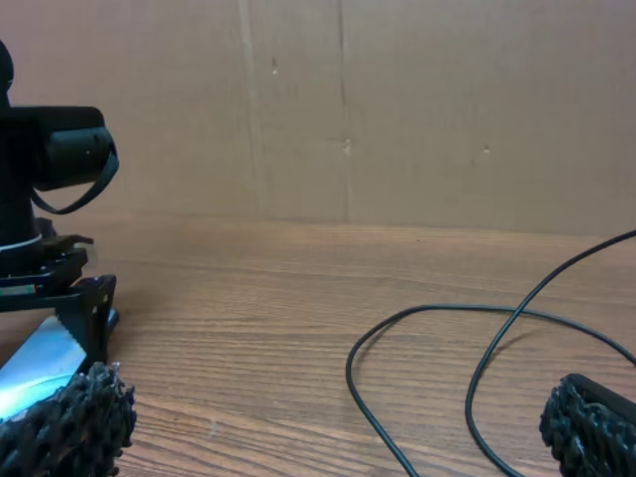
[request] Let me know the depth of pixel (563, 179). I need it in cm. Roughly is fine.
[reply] 54 cm from the camera.
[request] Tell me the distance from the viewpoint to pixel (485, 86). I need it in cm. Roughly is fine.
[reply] Maybe 53 cm.
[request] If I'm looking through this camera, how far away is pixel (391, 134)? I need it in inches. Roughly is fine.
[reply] About 23 in from the camera.
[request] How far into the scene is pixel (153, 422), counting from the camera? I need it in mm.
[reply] Somewhere near 336 mm.
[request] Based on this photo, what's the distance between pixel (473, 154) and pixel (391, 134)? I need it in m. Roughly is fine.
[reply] It's about 0.11 m.
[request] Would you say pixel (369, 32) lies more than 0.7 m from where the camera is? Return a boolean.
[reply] False
